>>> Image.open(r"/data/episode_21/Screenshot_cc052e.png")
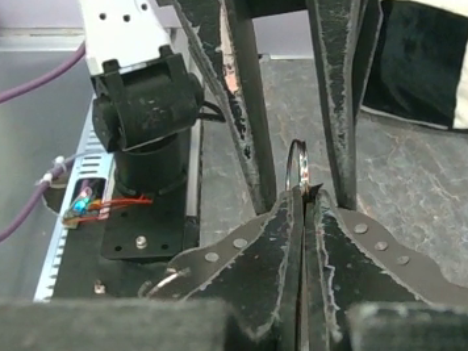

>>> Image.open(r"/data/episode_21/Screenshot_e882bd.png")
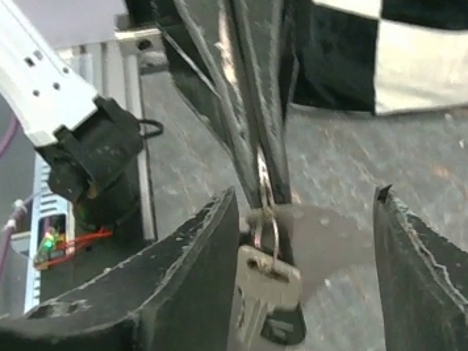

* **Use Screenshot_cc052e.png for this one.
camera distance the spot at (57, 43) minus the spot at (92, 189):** 201 millimeters
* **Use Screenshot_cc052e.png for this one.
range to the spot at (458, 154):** 610 millimeters
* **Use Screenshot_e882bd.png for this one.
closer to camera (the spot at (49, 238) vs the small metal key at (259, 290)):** the small metal key at (259, 290)
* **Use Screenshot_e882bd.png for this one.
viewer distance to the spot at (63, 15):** 820 millimeters
